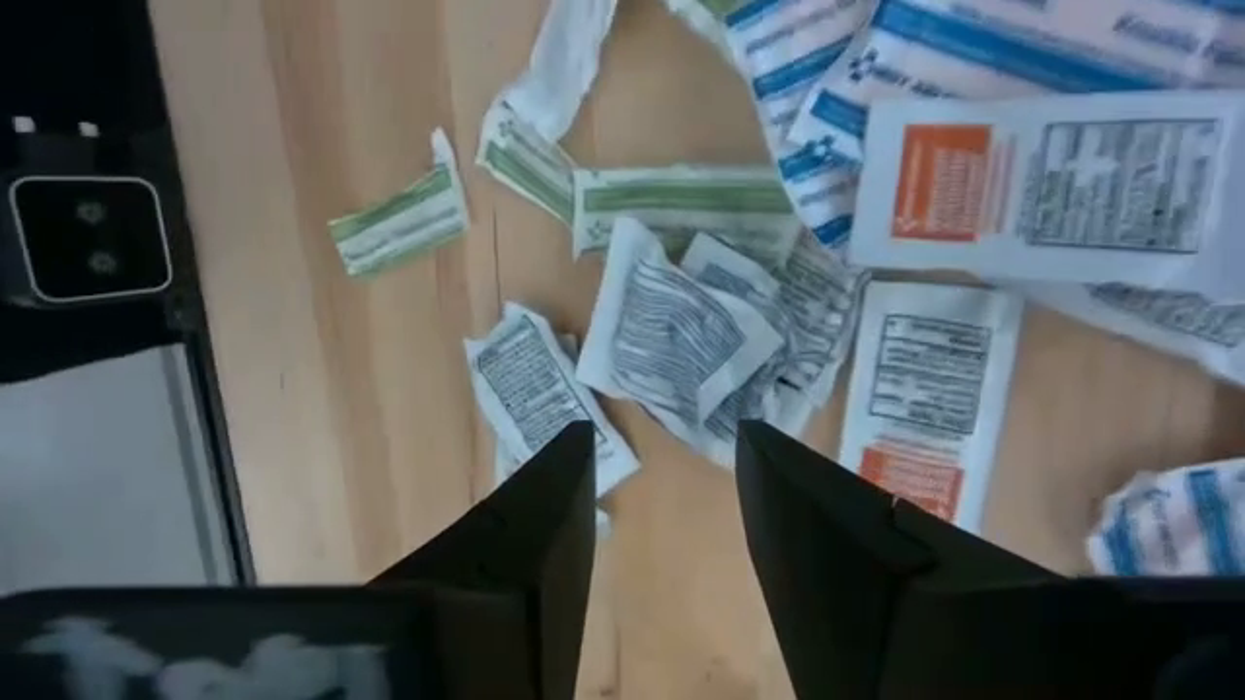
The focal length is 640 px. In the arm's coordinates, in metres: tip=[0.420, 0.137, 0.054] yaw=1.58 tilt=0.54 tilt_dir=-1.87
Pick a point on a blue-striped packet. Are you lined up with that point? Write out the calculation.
Blue-striped packet: at (1170, 533)
Where the gripper would land: (767, 388)
Offset right in the picture ≈ 0.080 m
Offset up in the picture ≈ -0.022 m
Picture right, in the arm's axes = (cos(yaw), sin(yaw)) = (cos(1.58), sin(1.58)) = (-0.009, 1.000)
Picture up, in the arm's axes = (-sin(yaw), cos(yaw)) = (-1.000, -0.009)
Move = offset right × picture right + offset up × picture up = 0.080 × (-0.009, 1.000) + (-0.022) × (-1.000, -0.009) = (0.021, 0.080) m
Goal = tip + move = (0.420, 0.137) + (0.021, 0.080) = (0.441, 0.217) m
Length of the move = √(0.021² + 0.080²) = 0.083 m
Lined up (within 0.02 m)? 0.083 ≥ 0.02, so no
